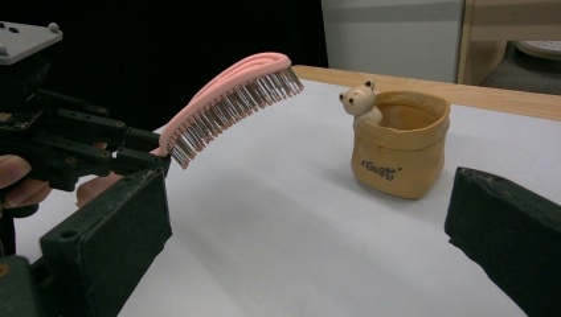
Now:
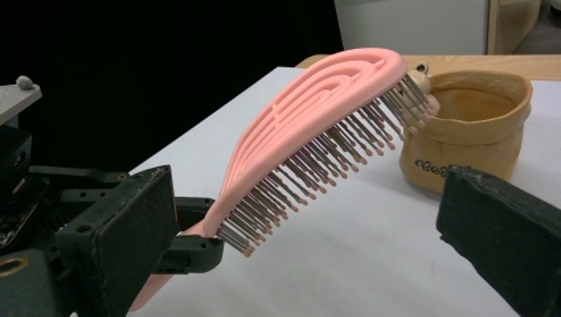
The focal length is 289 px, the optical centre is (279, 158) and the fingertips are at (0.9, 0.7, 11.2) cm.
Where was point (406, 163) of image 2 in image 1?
[355, 163]
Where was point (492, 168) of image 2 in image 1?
[419, 172]
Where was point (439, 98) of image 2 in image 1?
[385, 111]
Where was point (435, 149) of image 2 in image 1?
[376, 152]
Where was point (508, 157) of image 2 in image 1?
[431, 164]
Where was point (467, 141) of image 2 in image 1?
[399, 147]
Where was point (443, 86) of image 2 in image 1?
[390, 102]
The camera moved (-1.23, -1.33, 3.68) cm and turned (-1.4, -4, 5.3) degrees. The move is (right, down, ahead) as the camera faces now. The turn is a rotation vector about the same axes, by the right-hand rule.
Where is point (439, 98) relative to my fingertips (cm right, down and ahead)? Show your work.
Same point in image 1: (385, 111)
Lens distortion: small
Corrected for the turn = (385, 111) rotated by (1.4, 4, -5.3) degrees = (404, 91)
Parallax in x = 404 - 439 = -35 px
Pixels from centre = 404 - 279 = 125 px
Depth = (focal length * move right - pixels from centre * move ahead) / parallax = (289 * (-1.23) - 125 * 3.68) / (-35) = (-355.47 - 460) / (-35) = -815.47 / (-35) = 23.3 cm
Right of the camera = (x - centre x) * depth / focal length = (439 - 279) * 23.3 / 289 = 12.9 cm
Down from the camera = (y - centre y) * depth / focal length = (98 - 158) * 23.3 / 289 = -4.8 cm
Offset = (right, down, depth) - fingertips = (12.9, -4.8, 23.3) - (0.9, 0.7, 11.2) = (12.0, -5.5, 12.1) cm
Between the fingers? no
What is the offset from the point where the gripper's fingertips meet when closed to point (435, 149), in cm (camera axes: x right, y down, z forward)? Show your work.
Same point in image 1: (376, 152)
Lens distortion: small
Corrected for the turn = (376, 152) rotated by (1.4, 4, -5.3) degrees = (398, 135)
Parallax in x = 398 - 435 = -37 px
Pixels from centre = 398 - 279 = 119 px
Depth = (focal length * move right - pixels from centre * move ahead) / parallax = (289 * (-1.23) - 119 * 3.68) / (-37) = (-355.47 - 437.92) / (-37) = -793.39 / (-37) = 21.4 cm
Right of the camera: about 11.7 cm
Down from the camera: about -0.6 cm
Offset = (right, down, depth) - fingertips = (11.7, -0.6, 21.4) - (0.9, 0.7, 11.2) = (10.8, -1.3, 10.2) cm
Between the fingers? no
